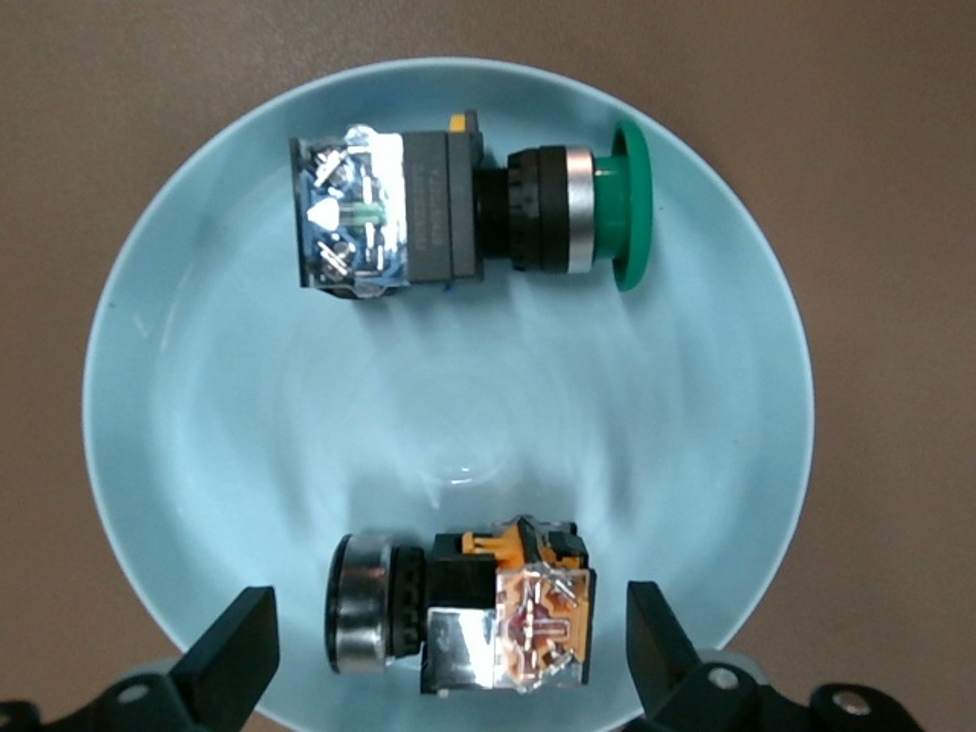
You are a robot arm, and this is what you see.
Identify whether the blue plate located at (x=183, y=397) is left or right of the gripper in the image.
Left
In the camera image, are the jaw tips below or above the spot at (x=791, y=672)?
Above
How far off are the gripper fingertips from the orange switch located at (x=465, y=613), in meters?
0.018 m
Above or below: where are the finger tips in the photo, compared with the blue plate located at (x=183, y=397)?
Below
